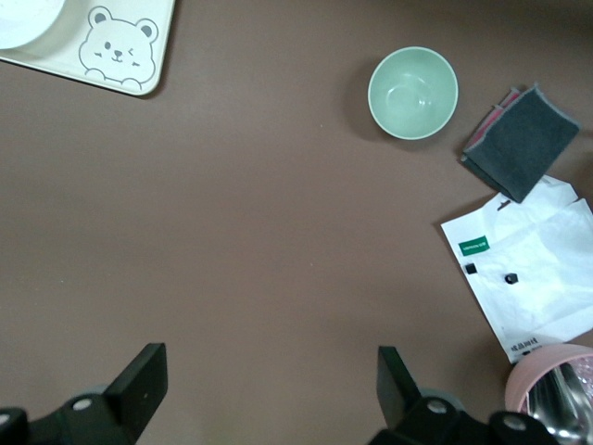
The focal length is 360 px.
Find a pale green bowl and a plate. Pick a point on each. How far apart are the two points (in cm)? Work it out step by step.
Pale green bowl: pixel (412, 87), depth ≈ 52.0 cm
Plate: pixel (25, 19), depth ≈ 52.6 cm
Difference across the image ≈ 57.8 cm
Depth difference = 52.6 - 52.0 = 0.6 cm
Total distance = √(difference across the image² + depth difference²) = √(57.8² + 0.6²) = 57.8 cm
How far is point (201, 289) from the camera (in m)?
0.583
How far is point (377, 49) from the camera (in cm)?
52.6
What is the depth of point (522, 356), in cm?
58.0
